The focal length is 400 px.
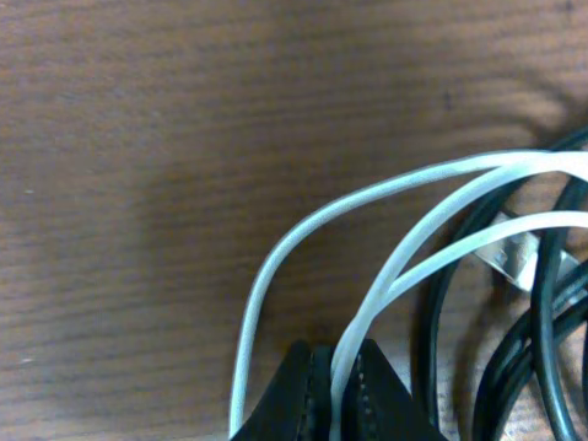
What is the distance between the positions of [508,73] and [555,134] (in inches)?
0.77

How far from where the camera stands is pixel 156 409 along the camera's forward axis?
0.100 meters

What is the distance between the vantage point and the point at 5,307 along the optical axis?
0.099m

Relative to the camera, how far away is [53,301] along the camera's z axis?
9.9 cm

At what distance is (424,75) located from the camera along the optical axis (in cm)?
9.3

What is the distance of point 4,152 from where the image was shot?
96 millimetres

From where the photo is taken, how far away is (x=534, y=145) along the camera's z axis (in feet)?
0.309

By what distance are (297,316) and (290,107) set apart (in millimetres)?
50

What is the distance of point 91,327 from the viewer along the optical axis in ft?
0.325

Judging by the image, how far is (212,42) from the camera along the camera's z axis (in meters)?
0.094

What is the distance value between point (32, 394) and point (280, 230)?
0.231 feet

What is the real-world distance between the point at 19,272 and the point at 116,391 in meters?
0.036

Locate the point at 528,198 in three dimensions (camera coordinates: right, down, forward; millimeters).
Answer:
(58, -6, 93)

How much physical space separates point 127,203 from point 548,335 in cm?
10.2

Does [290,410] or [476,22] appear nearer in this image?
[290,410]

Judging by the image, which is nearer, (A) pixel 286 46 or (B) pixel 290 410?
(B) pixel 290 410

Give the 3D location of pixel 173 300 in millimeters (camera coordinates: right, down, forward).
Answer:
(-28, 19, 98)

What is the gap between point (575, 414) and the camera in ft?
0.320

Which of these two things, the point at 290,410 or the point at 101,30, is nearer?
the point at 290,410

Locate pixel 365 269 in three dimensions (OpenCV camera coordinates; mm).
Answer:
(18, 12, 97)
